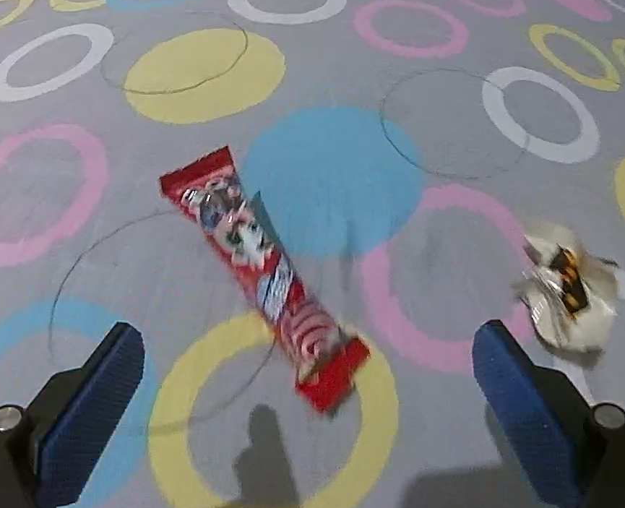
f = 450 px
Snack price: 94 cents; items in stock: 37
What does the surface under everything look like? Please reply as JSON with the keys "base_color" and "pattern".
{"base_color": "grey", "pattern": "colourful circles and rings"}
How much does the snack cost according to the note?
94 cents
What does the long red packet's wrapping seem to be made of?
It seems to be made of thin, shiny plastic film.
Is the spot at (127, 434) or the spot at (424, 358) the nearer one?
the spot at (127, 434)
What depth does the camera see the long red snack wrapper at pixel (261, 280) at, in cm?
roughly 17.8 cm
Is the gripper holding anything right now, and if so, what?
No, the gripper is open and isn't holding anything.
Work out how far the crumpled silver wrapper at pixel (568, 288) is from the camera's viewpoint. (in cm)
roughly 19.1 cm
